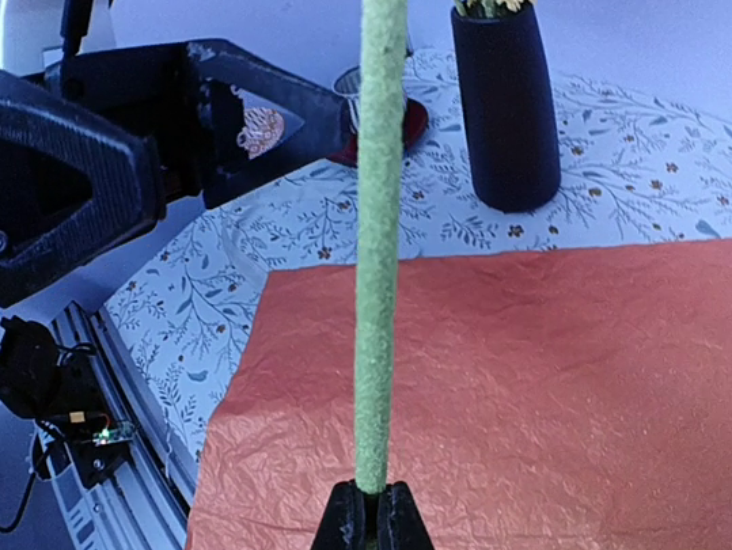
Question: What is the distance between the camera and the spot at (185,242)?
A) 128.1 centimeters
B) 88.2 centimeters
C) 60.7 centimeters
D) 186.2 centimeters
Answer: C) 60.7 centimeters

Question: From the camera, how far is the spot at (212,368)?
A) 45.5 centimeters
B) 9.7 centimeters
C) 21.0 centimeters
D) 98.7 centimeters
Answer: A) 45.5 centimeters

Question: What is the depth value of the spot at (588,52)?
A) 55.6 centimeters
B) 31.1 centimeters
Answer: A) 55.6 centimeters

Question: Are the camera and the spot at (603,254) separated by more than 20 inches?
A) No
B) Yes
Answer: A) No

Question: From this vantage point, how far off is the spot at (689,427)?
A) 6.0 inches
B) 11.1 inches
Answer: B) 11.1 inches

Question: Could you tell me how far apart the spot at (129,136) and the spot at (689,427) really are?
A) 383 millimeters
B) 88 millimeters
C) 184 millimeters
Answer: A) 383 millimeters

